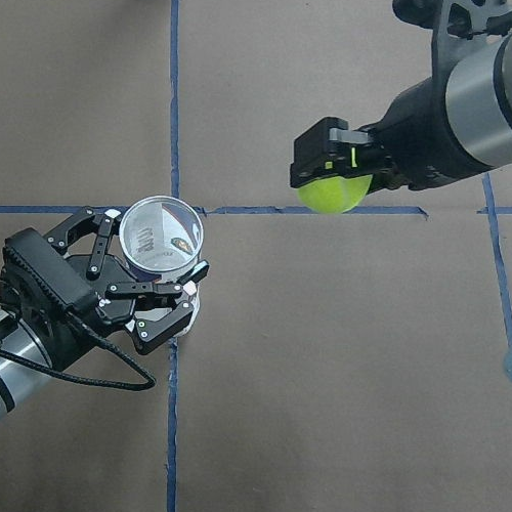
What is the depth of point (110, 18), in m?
1.005
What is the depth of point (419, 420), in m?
0.807
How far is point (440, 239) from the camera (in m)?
0.890
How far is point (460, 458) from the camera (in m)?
0.792
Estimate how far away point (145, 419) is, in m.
0.799
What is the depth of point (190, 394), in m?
0.816
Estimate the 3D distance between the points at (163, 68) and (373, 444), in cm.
56.2
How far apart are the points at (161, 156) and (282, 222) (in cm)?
18.0
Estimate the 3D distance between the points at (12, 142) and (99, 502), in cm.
46.9
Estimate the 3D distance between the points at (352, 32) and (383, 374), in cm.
48.7
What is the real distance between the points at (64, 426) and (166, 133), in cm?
39.7
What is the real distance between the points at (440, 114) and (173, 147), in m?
0.511
